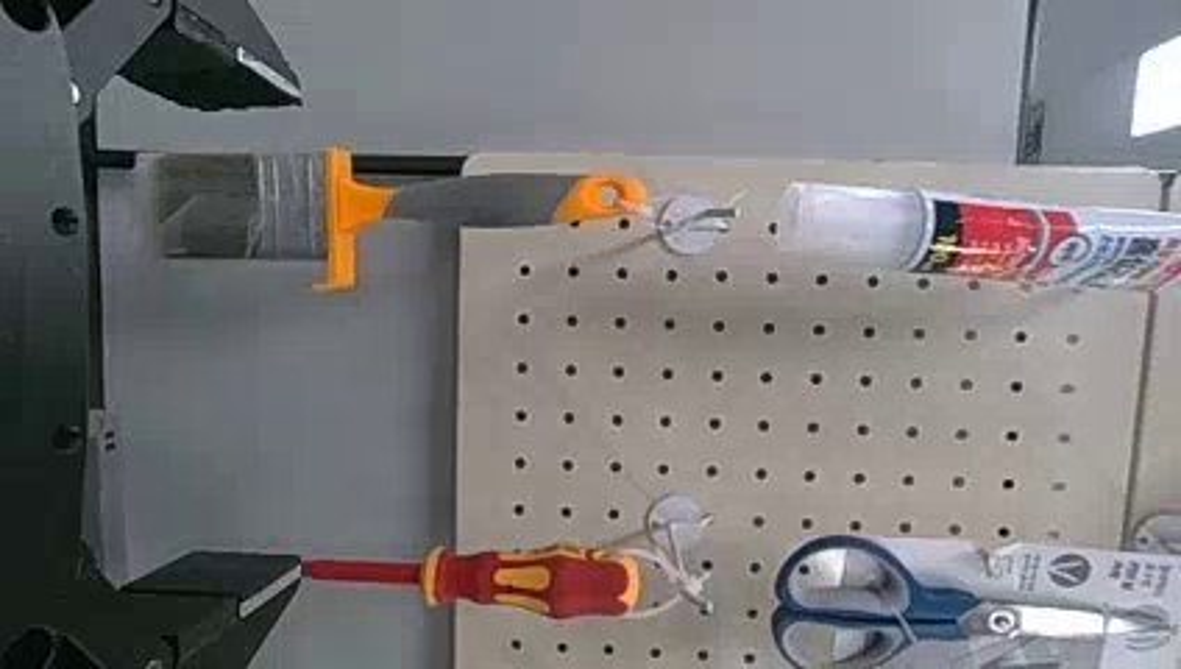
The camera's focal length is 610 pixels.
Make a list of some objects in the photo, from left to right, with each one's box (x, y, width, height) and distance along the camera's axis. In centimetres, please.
- red yellow screwdriver: [304, 544, 337, 75]; 27.0 cm
- orange gray putty knife: [318, 148, 331, 142]; 25.3 cm
- beige pegboard: [457, 156, 702, 513]; 36.0 cm
- white round hook: [646, 493, 64, 62]; 36.0 cm
- white round hook: [657, 195, 73, 61]; 34.6 cm
- blue handled scissors: [772, 535, 390, 134]; 27.5 cm
- white sealant tube: [780, 184, 401, 106]; 23.1 cm

